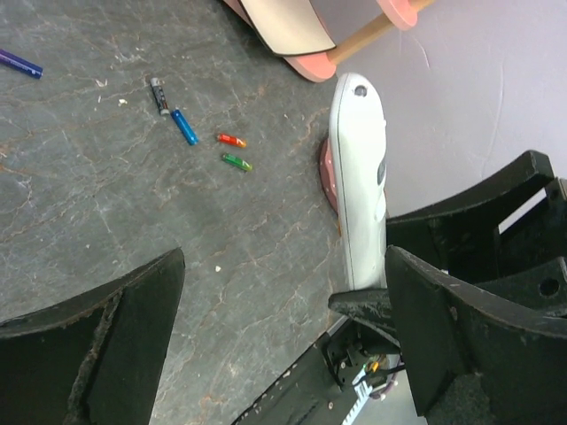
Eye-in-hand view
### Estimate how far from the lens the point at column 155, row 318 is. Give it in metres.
0.116 metres

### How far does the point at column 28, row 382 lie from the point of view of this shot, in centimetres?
6.1 centimetres

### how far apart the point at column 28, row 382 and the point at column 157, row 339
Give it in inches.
2.2 inches

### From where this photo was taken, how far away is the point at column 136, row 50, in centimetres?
38.5 centimetres

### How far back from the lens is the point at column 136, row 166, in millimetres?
350 millimetres

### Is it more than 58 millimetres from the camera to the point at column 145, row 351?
Yes

